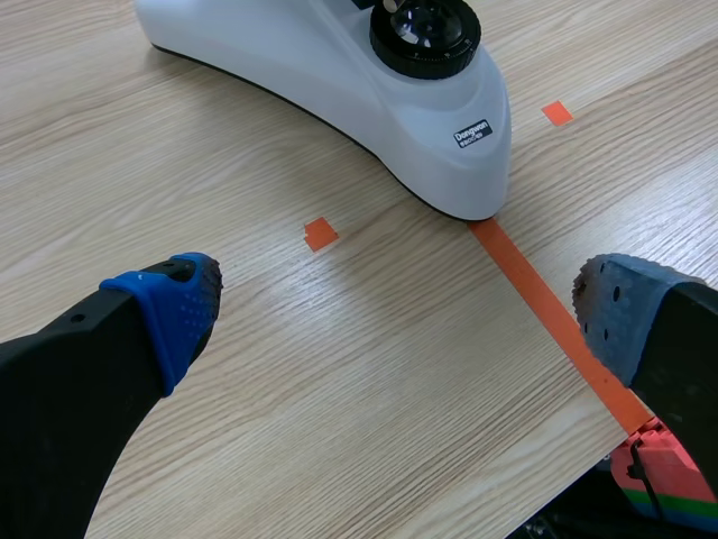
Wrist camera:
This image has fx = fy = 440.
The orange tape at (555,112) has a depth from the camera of 341 mm.
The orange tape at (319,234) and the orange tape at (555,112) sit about 211 mm from each other.
